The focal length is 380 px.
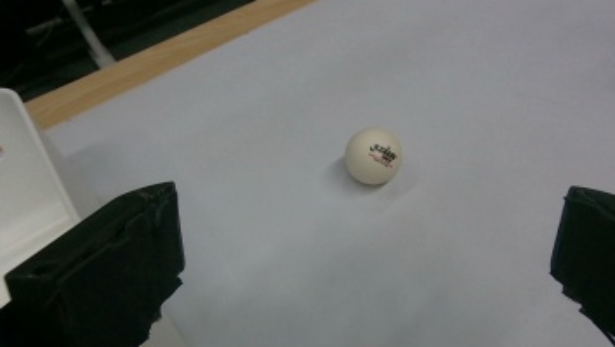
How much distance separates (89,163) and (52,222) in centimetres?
5.9

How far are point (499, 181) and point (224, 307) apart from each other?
20.6 centimetres

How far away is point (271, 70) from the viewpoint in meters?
0.38

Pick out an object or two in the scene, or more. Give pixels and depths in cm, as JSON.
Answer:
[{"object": "tray", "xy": [7, 191], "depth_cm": 26.5}, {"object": "ball", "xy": [374, 157], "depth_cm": 24.7}]

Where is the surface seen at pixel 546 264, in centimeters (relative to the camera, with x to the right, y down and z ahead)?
(14.7, 5.6, 22.0)

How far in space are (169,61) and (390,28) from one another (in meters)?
0.25

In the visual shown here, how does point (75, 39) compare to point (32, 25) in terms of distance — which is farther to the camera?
point (75, 39)

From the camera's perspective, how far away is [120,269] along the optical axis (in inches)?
2.68

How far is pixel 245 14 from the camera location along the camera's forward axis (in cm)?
49.0

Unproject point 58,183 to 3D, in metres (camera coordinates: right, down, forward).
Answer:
(-0.112, 0.004, 0.176)

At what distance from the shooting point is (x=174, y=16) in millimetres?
1830

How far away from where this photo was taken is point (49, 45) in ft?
5.69

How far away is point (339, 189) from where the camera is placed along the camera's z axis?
0.28 m

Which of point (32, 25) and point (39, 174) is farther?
point (32, 25)

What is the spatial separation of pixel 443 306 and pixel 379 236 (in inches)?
2.30

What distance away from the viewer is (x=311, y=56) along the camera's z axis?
1.277 ft

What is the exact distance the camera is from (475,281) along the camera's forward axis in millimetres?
219

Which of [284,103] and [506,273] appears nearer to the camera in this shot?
[506,273]
